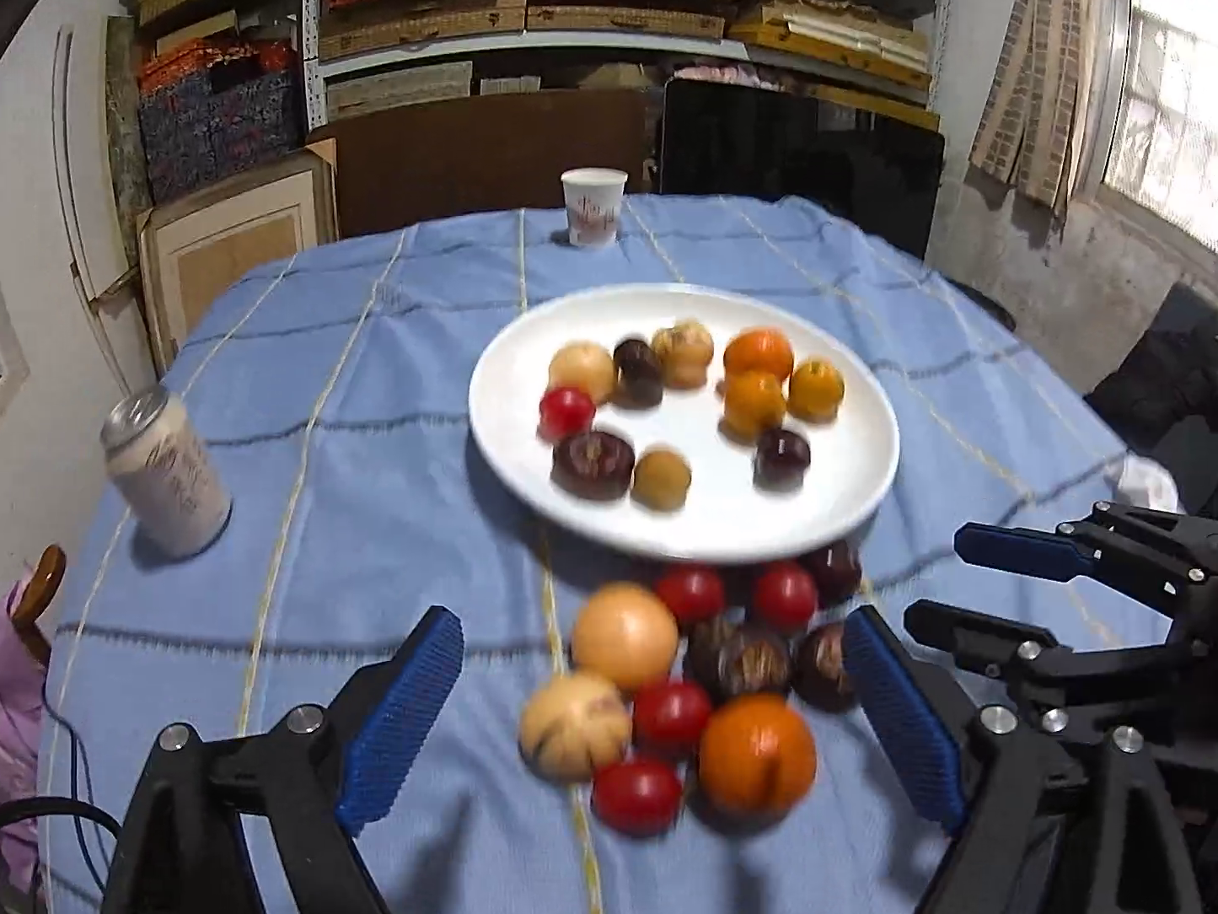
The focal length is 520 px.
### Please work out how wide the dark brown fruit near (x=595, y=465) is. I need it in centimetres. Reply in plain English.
Maybe 4.1 centimeters.

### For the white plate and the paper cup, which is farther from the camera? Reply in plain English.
The more distant is the paper cup.

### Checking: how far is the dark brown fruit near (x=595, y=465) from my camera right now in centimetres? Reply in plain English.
Roughly 25.6 centimeters.

